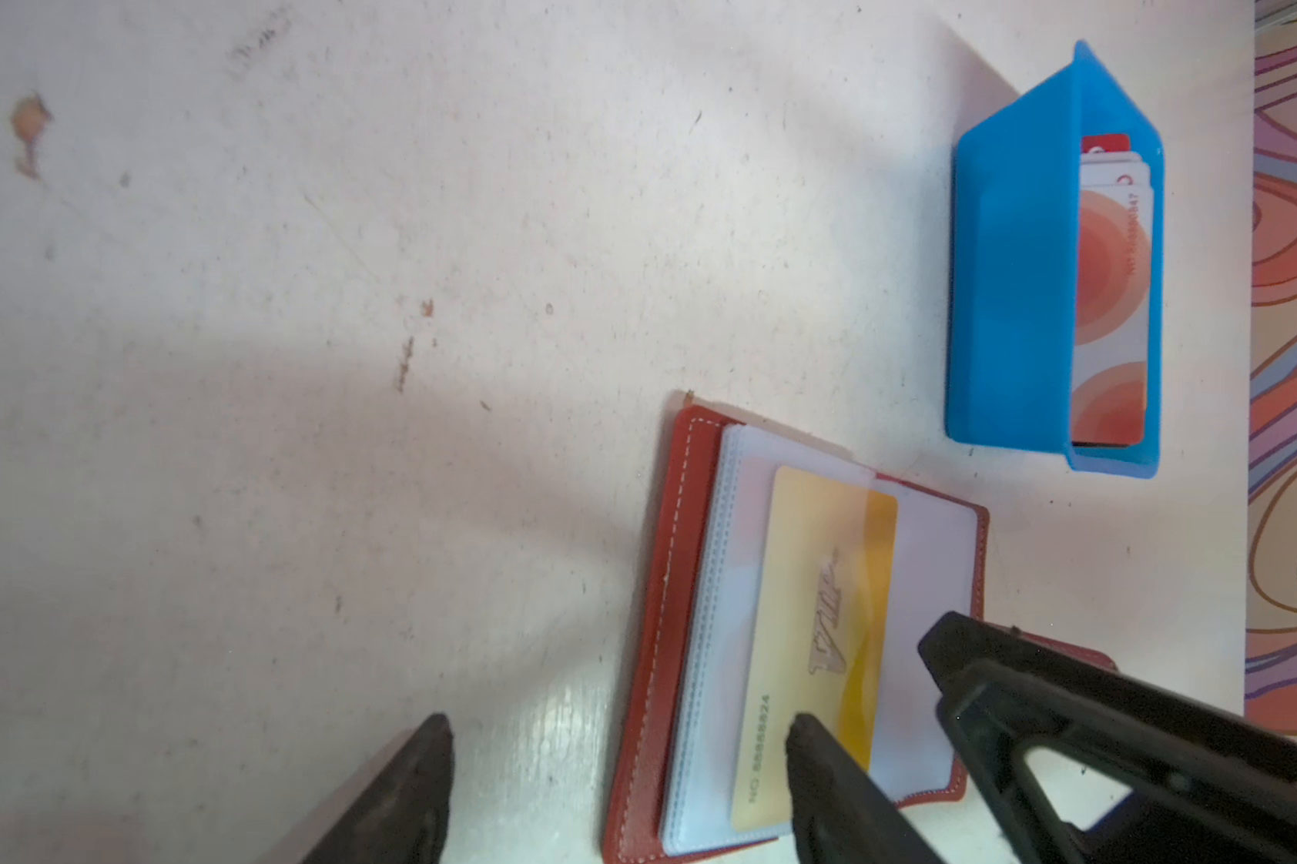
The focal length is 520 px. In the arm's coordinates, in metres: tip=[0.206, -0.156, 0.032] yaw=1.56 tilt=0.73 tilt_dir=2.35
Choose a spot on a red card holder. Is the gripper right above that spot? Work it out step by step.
Red card holder: at (634, 855)
Going straight down, the gripper lands at: (558, 702)
Gap right in the picture ≈ 0.016 m
Gap up in the picture ≈ -0.035 m
Picture right, in the arm's axes = (cos(yaw), sin(yaw)) = (cos(1.56), sin(1.56)) = (0.011, 1.000)
Picture up, in the arm's axes = (-sin(yaw), cos(yaw)) = (-1.000, 0.011)
Move = gap right × picture right + gap up × picture up = 0.016 × (0.011, 1.000) + (-0.035) × (-1.000, 0.011) = (0.035, 0.016) m
Target = tip + move = (0.206, -0.156) + (0.035, 0.016) = (0.241, -0.140) m
Length of the move = √(0.035² + 0.016²) = 0.038 m
Lined up (within 0.02 m)? 0.038 ≥ 0.02, so no
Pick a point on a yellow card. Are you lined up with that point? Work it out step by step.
Yellow card: at (829, 540)
Going straight down, the gripper lands at: (558, 702)
Gap right in the picture ≈ 0.076 m
Gap up in the picture ≈ 0.030 m
Picture right, in the arm's axes = (cos(yaw), sin(yaw)) = (cos(1.56), sin(1.56)) = (0.011, 1.000)
Picture up, in the arm's axes = (-sin(yaw), cos(yaw)) = (-1.000, 0.011)
Move = gap right × picture right + gap up × picture up = 0.076 × (0.011, 1.000) + 0.030 × (-1.000, 0.011) = (-0.029, 0.076) m
Target = tip + move = (0.206, -0.156) + (-0.029, 0.076) = (0.177, -0.080) m
Length of the move = √((-0.029)² + 0.076²) = 0.081 m
Lined up (within 0.02 m)? 0.081 ≥ 0.02, so no
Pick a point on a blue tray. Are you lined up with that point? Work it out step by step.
Blue tray: at (1013, 313)
Going straight down, the gripper lands at: (558, 702)
Gap right in the picture ≈ 0.157 m
Gap up in the picture ≈ 0.098 m
Picture right, in the arm's axes = (cos(yaw), sin(yaw)) = (cos(1.56), sin(1.56)) = (0.011, 1.000)
Picture up, in the arm's axes = (-sin(yaw), cos(yaw)) = (-1.000, 0.011)
Move = gap right × picture right + gap up × picture up = 0.157 × (0.011, 1.000) + 0.098 × (-1.000, 0.011) = (-0.096, 0.158) m
Target = tip + move = (0.206, -0.156) + (-0.096, 0.158) = (0.110, 0.002) m
Length of the move = √((-0.096)² + 0.158²) = 0.185 m
Lined up (within 0.02 m)? 0.185 ≥ 0.02, so no
